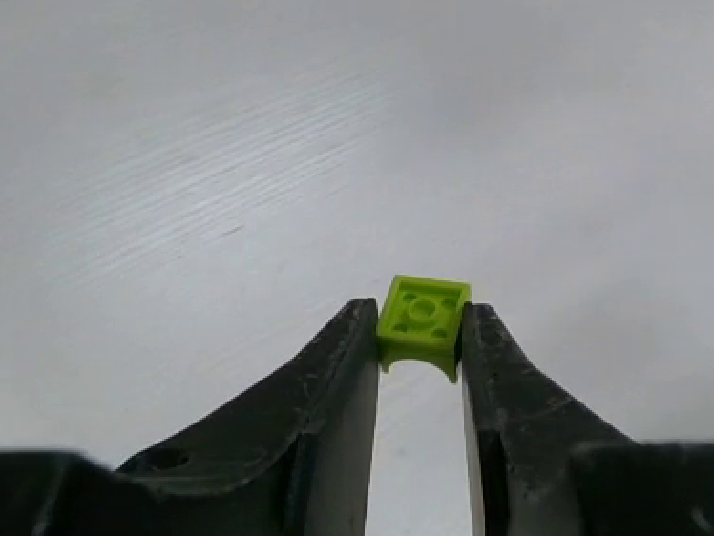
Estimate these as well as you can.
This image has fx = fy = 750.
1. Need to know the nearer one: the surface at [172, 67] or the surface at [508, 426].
the surface at [508, 426]
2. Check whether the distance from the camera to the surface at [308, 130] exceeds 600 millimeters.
no
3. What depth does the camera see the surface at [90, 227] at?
377 millimeters
